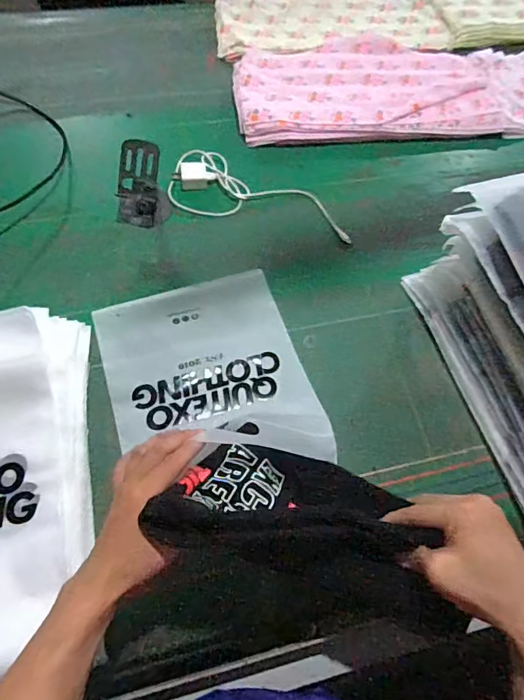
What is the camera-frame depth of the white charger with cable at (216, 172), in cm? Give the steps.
Opposite edges: (167, 197), (346, 233)
Actual size across the line of sight ≈ 29.4 cm
Size in the image = sqrt((346 - 167)^2 + (233 - 197)^2) = 183 px
Focal length ≈ 480 px
Depth = focal length * actual size / size in the image = 480 * 29.4 / 183 = 77.1 cm
